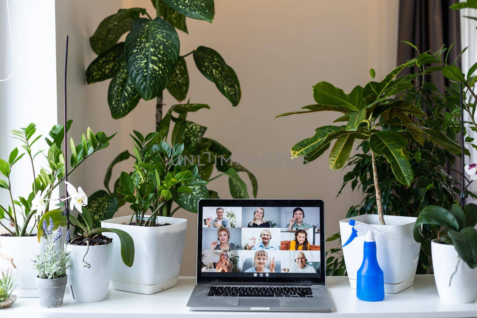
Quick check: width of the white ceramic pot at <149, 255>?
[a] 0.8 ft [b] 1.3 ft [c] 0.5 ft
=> a
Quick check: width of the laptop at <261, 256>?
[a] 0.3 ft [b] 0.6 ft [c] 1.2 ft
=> c
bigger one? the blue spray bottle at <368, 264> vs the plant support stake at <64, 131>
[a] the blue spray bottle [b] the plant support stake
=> b
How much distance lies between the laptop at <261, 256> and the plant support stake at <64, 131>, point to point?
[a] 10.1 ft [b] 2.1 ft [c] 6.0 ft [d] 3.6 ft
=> b
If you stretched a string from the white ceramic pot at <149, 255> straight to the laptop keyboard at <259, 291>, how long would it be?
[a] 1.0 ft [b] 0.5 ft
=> a
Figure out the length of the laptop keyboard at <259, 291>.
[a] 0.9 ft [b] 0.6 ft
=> a
